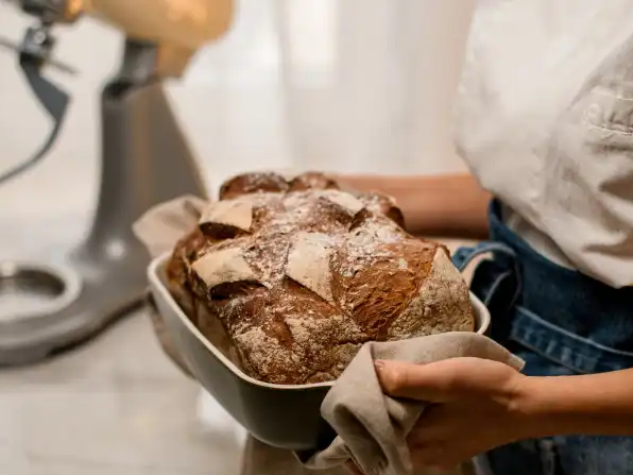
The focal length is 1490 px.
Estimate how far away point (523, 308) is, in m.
1.306
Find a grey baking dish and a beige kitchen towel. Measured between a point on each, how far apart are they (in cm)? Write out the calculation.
Grey baking dish: at (250, 393), depth ≈ 110.4 cm
Beige kitchen towel: at (385, 413), depth ≈ 104.1 cm
Offset in the image plane ≈ 9.6 cm
Depth offset = 110.4 − 104.1 = 6.3 cm
Distance = √(offset in the image plane² + depth offset²) = √(9.6² + 6.3²) = 11.5 cm
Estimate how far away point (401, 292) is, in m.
1.123
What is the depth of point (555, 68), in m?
1.202
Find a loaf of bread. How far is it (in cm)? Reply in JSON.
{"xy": [310, 277], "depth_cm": 113.1}
